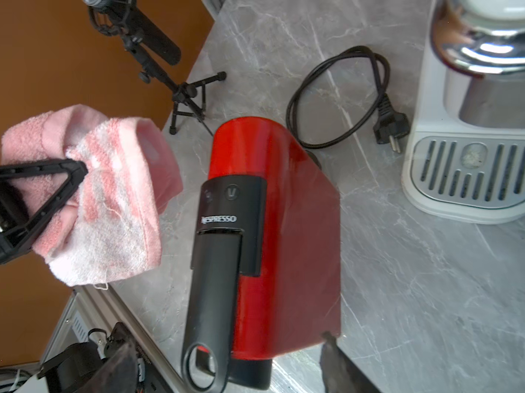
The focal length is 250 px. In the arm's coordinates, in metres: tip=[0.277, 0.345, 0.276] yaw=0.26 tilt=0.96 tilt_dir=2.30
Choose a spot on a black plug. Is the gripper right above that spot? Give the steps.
Black plug: at (393, 126)
Spot straight below the gripper: (348, 328)
Gap right in the image ~ 0.089 m
Gap up in the image ~ 0.217 m
Image right, in the arm's axes = (cos(yaw), sin(yaw)) = (cos(0.26), sin(0.26)) = (0.966, 0.257)
Image up, in the arm's axes = (-sin(yaw), cos(yaw)) = (-0.257, 0.966)
Move = gap right * image right + gap up * image up = 0.089 * (0.966, 0.257) + 0.217 * (-0.257, 0.966) = (0.030, 0.232) m
New position = tip + move = (0.277, 0.345) + (0.030, 0.232) = (0.307, 0.577) m
Length of the move = sqrt(0.030**2 + 0.232**2) = 0.234 m
Lined up (within 0.02 m)? 0.234 >= 0.02, so no
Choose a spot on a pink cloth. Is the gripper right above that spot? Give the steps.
Pink cloth: at (97, 244)
Spot straight below the gripper: (348, 328)
Gap right in the image ~ -0.150 m
Gap up in the image ~ 0.066 m
Image right, in the arm's axes = (cos(yaw), sin(yaw)) = (cos(0.26), sin(0.26)) = (0.966, 0.257)
Image up, in the arm's axes = (-sin(yaw), cos(yaw)) = (-0.257, 0.966)
Move = gap right * image right + gap up * image up = -0.150 * (0.966, 0.257) + 0.066 * (-0.257, 0.966) = (-0.162, 0.025) m
New position = tip + move = (0.277, 0.345) + (-0.162, 0.025) = (0.115, 0.370) m
Length of the move = sqrt((-0.162)**2 + 0.025**2) = 0.164 m
Lined up (within 0.02 m)? 0.164 >= 0.02, so no
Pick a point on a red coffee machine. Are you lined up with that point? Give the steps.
Red coffee machine: at (264, 291)
Spot straight below the gripper: (348, 328)
Gap right in the image ~ -0.023 m
Gap up in the image ~ 0.029 m
Image right, in the arm's axes = (cos(yaw), sin(yaw)) = (cos(0.26), sin(0.26)) = (0.966, 0.257)
Image up, in the arm's axes = (-sin(yaw), cos(yaw)) = (-0.257, 0.966)
Move = gap right * image right + gap up * image up = -0.023 * (0.966, 0.257) + 0.029 * (-0.257, 0.966) = (-0.030, 0.022) m
New position = tip + move = (0.277, 0.345) + (-0.030, 0.022) = (0.247, 0.367) m
Length of the move = sqrt((-0.030)**2 + 0.022**2) = 0.037 m
Lined up (within 0.02 m)? 0.037 >= 0.02, so no
